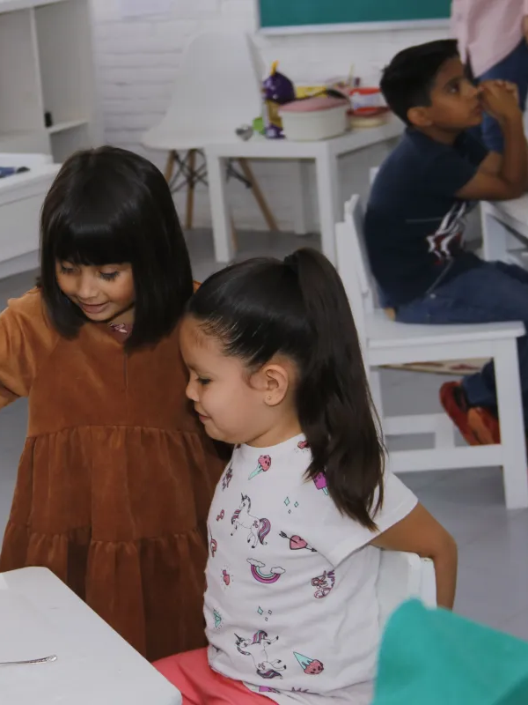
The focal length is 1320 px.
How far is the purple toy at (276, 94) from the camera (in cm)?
568.8
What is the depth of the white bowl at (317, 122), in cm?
545.7
